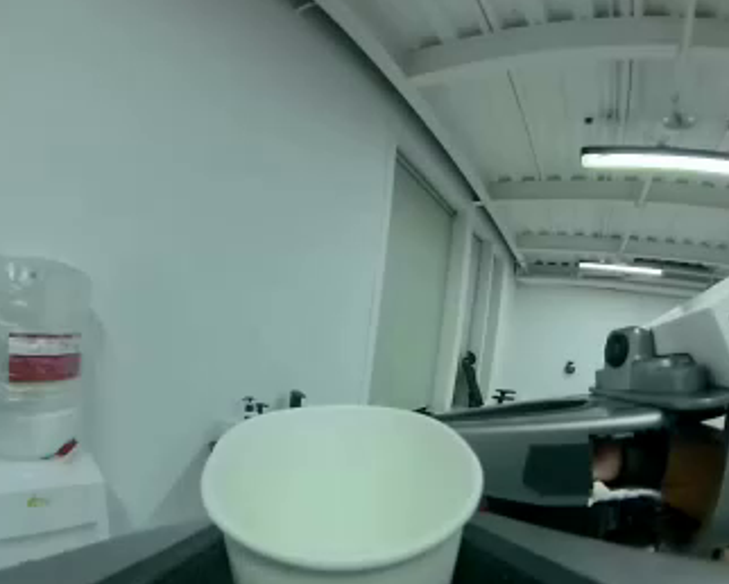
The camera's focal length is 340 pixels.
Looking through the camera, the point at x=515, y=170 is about 3.12 m away.
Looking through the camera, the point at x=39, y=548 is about 0.40 m away.
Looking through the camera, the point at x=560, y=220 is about 4.00 m away.
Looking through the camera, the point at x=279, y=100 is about 1.37 m away.
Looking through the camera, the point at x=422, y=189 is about 2.90 m away.
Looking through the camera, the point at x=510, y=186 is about 3.33 m away.
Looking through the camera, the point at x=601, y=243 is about 4.13 m away.
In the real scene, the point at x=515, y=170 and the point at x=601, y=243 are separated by 2.02 m, point to point.
